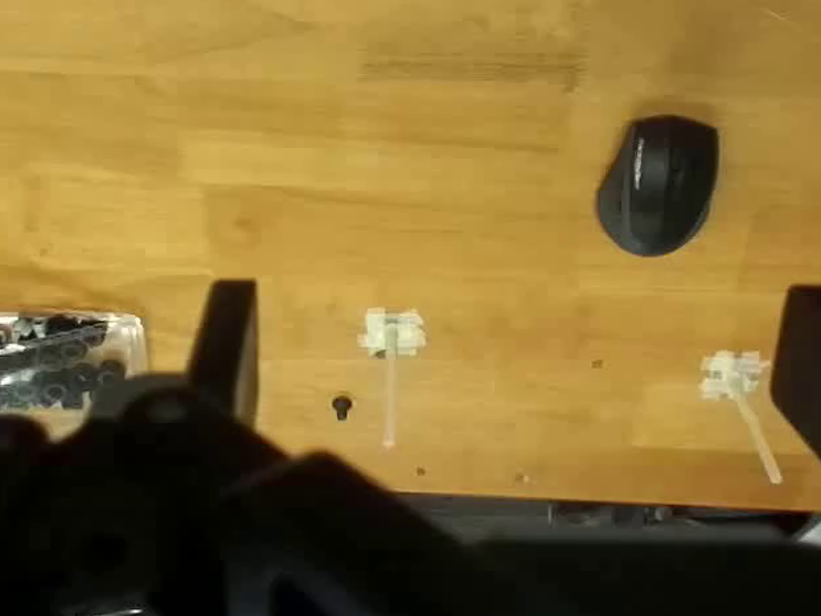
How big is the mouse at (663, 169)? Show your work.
Real size ≈ 9.4 cm
Opposite edges: (635, 254), (681, 116)
Apparent size = √((681 − 635)² + (254 − 116)²) = 145 px
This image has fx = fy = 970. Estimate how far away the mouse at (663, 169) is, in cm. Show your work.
Distance = focal length × real size / apparent size = 970 × 9.4 / 145 = 62.9 cm
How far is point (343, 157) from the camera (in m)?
0.626
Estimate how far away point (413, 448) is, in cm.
77.2
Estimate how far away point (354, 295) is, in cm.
68.9
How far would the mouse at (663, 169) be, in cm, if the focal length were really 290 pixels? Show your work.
Distance = focal length × real size / apparent size = 290 × 9.4 / 145 = 18.8 cm
